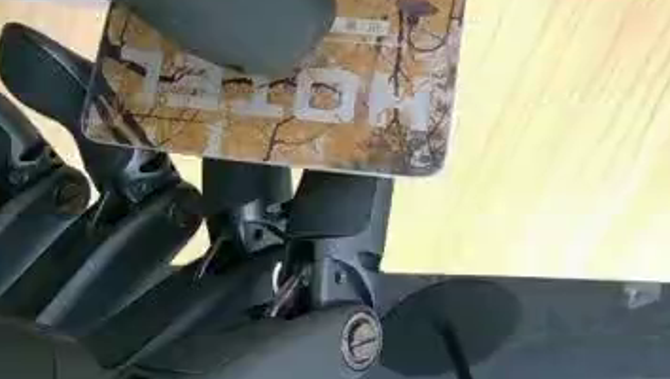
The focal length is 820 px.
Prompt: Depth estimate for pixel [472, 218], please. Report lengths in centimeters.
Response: ~32 centimeters

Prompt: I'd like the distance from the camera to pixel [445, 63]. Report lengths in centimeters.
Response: ~14 centimeters

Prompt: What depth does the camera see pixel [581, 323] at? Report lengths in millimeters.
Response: ~1745 millimeters

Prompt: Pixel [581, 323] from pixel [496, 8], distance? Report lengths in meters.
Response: ~1.59 meters

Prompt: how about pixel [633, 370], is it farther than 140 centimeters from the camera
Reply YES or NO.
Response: YES

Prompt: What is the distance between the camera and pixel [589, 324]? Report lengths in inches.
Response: ~69 inches

